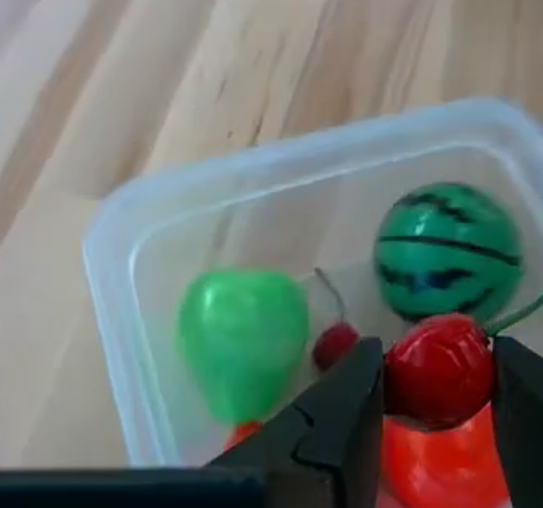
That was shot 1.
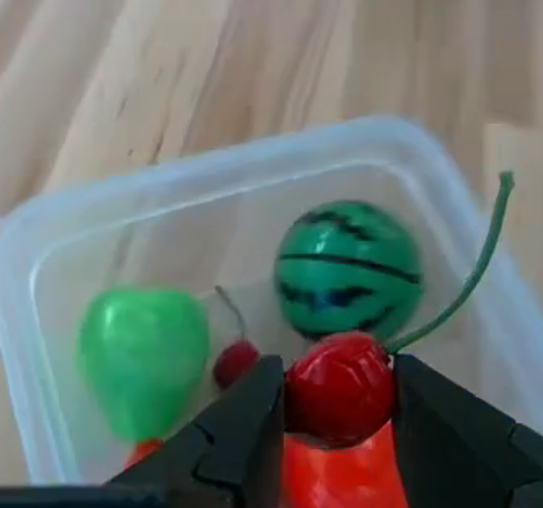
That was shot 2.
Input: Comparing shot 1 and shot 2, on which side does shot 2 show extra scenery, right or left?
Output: right
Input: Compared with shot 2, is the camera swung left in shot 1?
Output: yes
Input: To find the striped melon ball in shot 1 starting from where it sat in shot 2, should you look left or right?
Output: right
